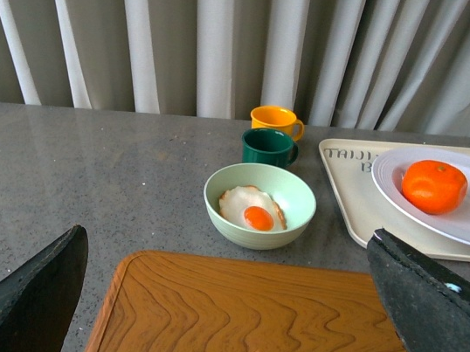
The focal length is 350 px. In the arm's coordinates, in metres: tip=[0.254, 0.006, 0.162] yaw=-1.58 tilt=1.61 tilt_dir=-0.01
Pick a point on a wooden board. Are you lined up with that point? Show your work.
Wooden board: at (177, 310)
Where the gripper would land if lowered straight down: below the image
Offset right in the image: about -0.017 m
Offset up in the image: about 0.146 m
Image right, in the arm's axes = (cos(yaw), sin(yaw)) = (cos(-1.58), sin(-1.58)) = (-0.009, -1.000)
Image up, in the arm's axes = (-sin(yaw), cos(yaw)) = (1.000, -0.009)
Move = offset right * image right + offset up * image up = -0.017 * (-0.009, -1.000) + 0.146 * (1.000, -0.009) = (0.146, 0.016) m
Target = tip + move = (0.254, 0.006) + (0.146, 0.016) = (0.400, 0.022) m
Length of the move = sqrt(0.146^2 + 0.016^2) = 0.147 m
Lined up (within 0.02 m)? 0.147 >= 0.02, so no
